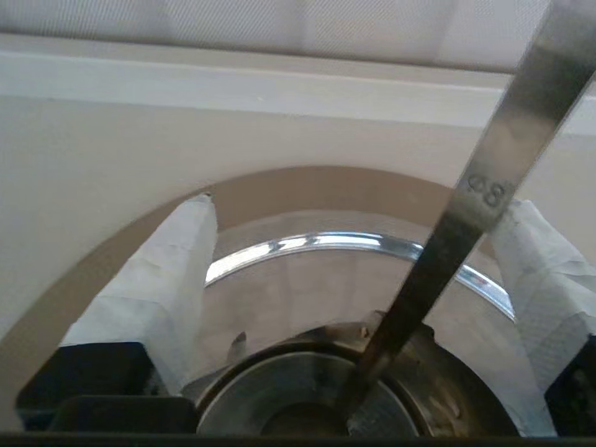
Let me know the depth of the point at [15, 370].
approximately 0.165 meters
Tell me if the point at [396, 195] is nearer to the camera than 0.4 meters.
yep
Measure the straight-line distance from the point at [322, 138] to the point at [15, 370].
approximately 0.182 meters
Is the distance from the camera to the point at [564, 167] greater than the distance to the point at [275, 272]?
yep
